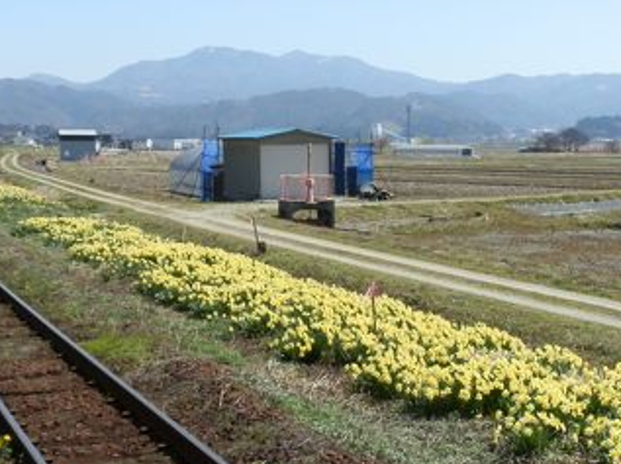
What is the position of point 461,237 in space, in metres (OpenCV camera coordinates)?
(5.54, 0.22, 34.70)

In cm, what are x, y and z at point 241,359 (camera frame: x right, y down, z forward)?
(-101, 190, 1439)

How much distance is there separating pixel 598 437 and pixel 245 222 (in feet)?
87.9

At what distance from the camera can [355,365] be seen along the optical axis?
1351 cm

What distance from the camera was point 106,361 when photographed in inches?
570

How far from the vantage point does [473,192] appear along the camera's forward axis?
56.5 meters

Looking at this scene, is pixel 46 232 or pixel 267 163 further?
pixel 267 163

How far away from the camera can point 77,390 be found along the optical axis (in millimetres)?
12831

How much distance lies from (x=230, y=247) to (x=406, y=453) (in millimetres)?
18467

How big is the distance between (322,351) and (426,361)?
6.38 ft

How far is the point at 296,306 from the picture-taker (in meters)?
16.3

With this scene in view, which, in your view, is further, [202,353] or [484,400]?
[202,353]

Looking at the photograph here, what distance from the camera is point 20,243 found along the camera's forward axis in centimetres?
2972

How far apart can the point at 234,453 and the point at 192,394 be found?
246 cm

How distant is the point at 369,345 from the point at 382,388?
4.48ft

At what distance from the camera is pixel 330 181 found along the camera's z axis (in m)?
41.3

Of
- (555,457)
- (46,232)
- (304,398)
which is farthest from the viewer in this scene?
(46,232)

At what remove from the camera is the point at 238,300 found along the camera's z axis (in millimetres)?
17738

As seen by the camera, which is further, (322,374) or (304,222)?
(304,222)

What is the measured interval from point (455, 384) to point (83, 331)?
25.2ft

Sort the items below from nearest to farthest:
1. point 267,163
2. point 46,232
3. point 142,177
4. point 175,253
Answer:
point 175,253 → point 46,232 → point 267,163 → point 142,177

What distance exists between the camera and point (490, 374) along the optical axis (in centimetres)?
1156

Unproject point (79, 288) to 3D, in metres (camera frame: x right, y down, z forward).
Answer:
(-4.96, 1.23, 21.17)
